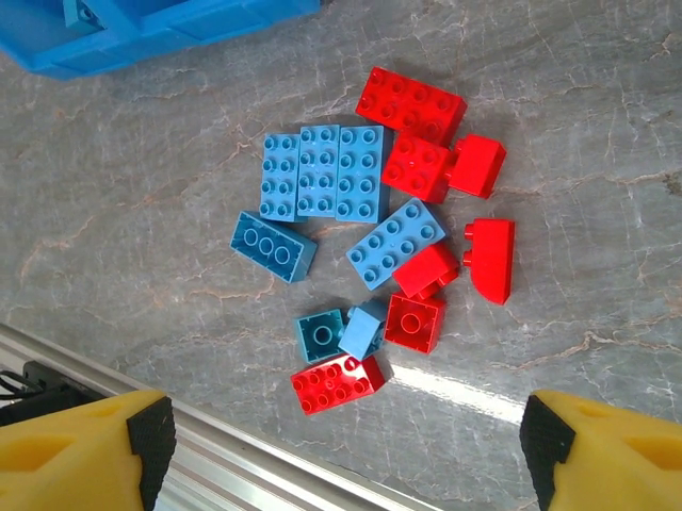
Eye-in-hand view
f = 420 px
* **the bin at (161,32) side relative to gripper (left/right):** Left.
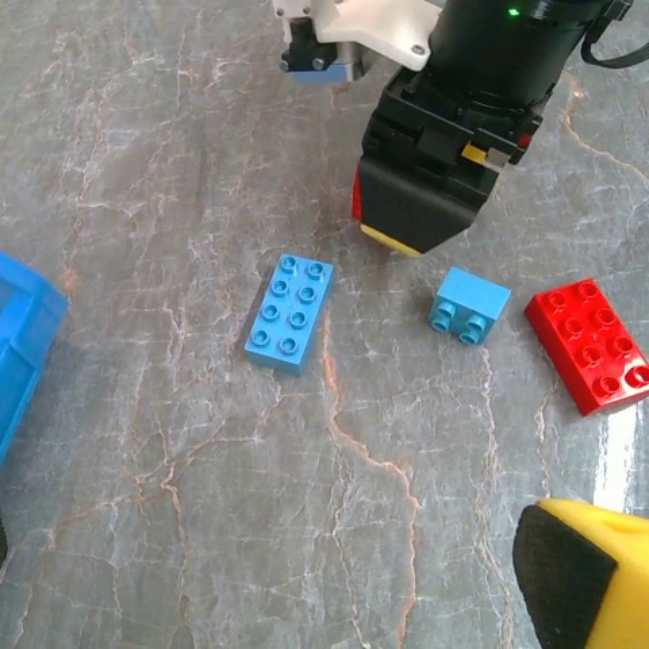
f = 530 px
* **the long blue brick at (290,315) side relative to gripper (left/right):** Right.
